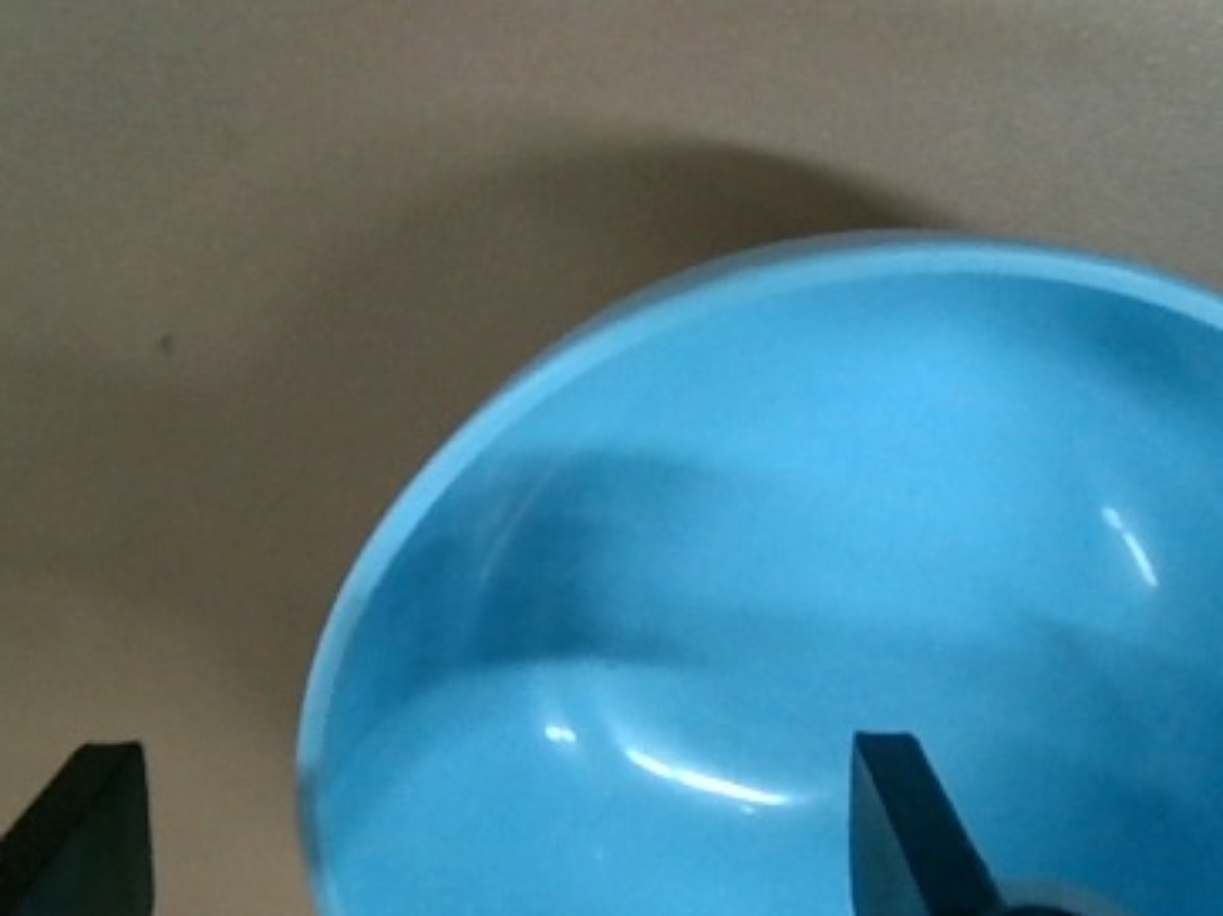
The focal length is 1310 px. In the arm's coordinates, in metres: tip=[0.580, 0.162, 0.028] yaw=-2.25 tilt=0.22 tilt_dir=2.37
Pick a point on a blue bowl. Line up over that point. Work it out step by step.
Blue bowl: at (1029, 510)
Going straight down, the gripper lands at: (515, 677)
Gap right in the picture ≈ 0.073 m
Gap up in the picture ≈ 0.021 m
Picture right, in the arm's axes = (cos(yaw), sin(yaw)) = (cos(-2.25), sin(-2.25)) = (-0.628, -0.778)
Picture up, in the arm's axes = (-sin(yaw), cos(yaw)) = (0.778, -0.628)
Move = gap right × picture right + gap up × picture up = 0.073 × (-0.628, -0.778) + 0.021 × (0.778, -0.628) = (-0.030, -0.070) m
Goal = tip + move = (0.580, 0.162) + (-0.030, -0.070) = (0.550, 0.092) m
Length of the move = √((-0.030)² + (-0.070)²) = 0.076 m
Lined up before the move (within 0.02 m)? 0.076 ≥ 0.02, so no
